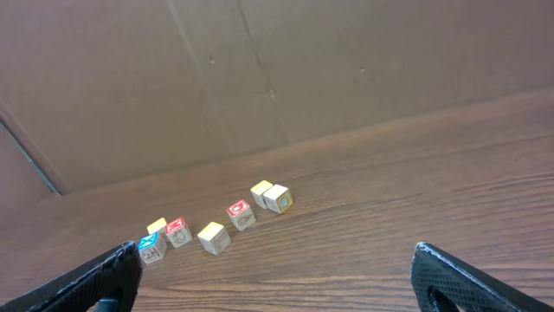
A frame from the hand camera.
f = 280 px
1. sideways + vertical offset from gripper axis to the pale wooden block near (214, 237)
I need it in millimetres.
85 millimetres left, 195 millimetres down.
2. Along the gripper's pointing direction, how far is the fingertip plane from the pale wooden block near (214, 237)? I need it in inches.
9.2 inches.
